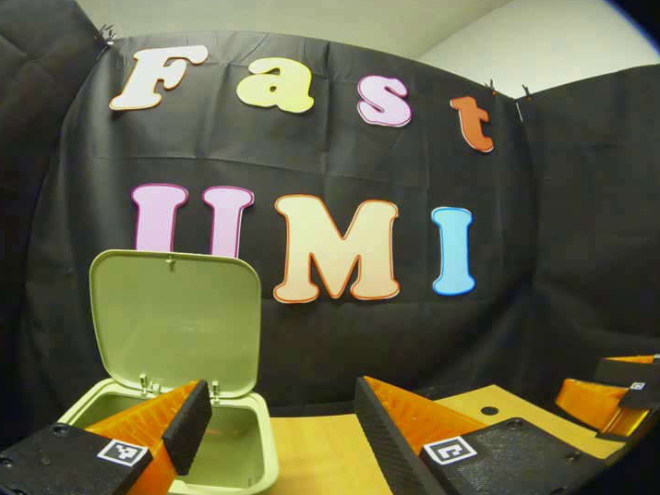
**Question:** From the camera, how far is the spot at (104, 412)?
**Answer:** Approximately 19.6 centimetres

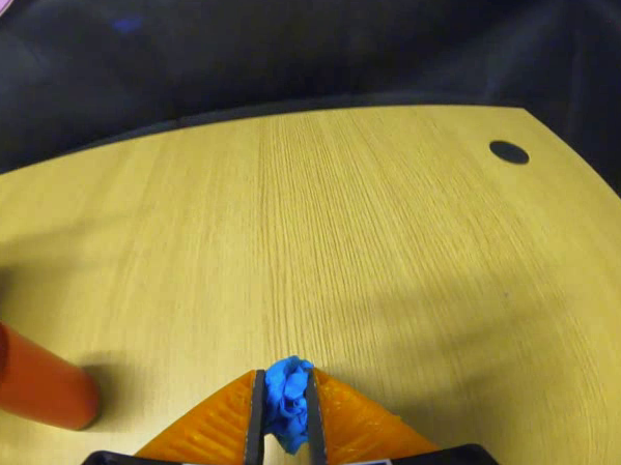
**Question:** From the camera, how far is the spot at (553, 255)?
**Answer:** Approximately 21.4 centimetres

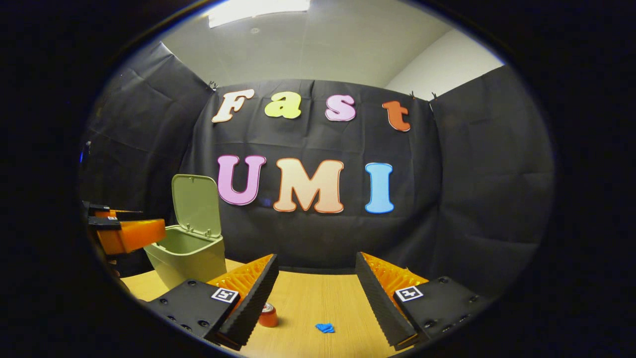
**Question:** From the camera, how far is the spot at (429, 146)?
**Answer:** Approximately 87.0 centimetres

